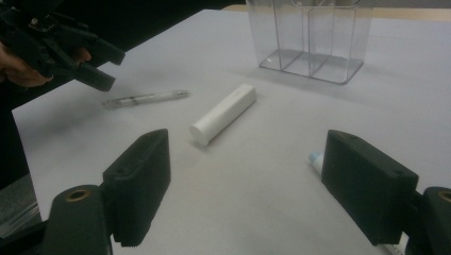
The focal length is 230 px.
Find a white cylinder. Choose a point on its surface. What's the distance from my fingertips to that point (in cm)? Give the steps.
Where the fingertips would meet: pixel (243, 141), depth ≈ 11.2 cm
White cylinder: pixel (223, 113), depth ≈ 24.7 cm
Forward = object depth - fingertip depth = 24.7 - 11.2 = 13.5 cm
Right of the fingertips ≈ -1.0 cm
Down from the fingertips ≈ -2.2 cm
Distance = sqrt(forward^2 + right^2 + down^2) = sqrt(13.5^2 + (-1.0)^2 + (-2.2)^2) = 13.7 cm
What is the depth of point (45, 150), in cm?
31.2
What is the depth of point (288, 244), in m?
0.156
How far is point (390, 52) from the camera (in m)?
0.288
